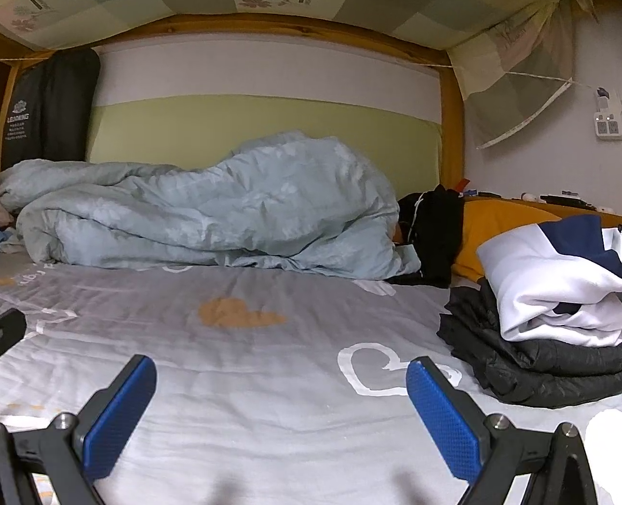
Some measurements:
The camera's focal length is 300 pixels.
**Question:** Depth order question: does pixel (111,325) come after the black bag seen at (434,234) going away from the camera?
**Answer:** No.

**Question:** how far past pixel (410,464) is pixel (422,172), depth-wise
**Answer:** It's 96.0 centimeters farther away.

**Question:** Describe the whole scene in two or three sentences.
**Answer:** A bed with a grey patterned sheet fills most of the view, with a rumpled pale blue-grey quilt lying across the back. Folded white and black clothes are stacked on the right, and a tall black bag stands in the back left corner. Blue-padded gripper fingers reach in from the bottom of the picture, and patterned fabric hangs overhead.

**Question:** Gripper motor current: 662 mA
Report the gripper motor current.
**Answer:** 662 mA

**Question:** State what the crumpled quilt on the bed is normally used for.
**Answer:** Keeping warm while sleeping

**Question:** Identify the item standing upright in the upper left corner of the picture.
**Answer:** It is a black bag with small pale lettering on it.

